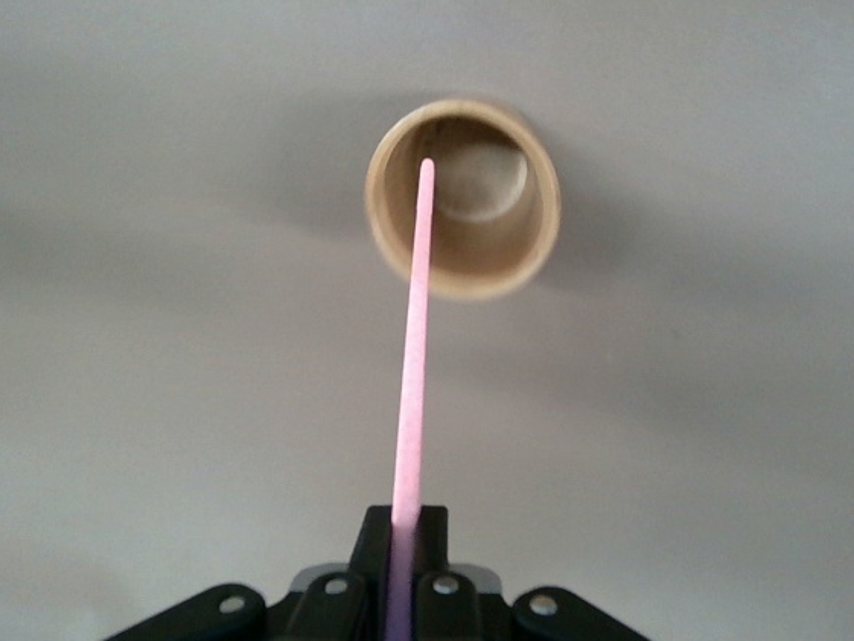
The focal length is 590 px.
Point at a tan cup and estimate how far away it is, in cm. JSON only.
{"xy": [497, 188], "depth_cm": 35.4}
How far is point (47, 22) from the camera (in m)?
0.34
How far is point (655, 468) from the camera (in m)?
0.44
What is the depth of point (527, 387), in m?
0.42
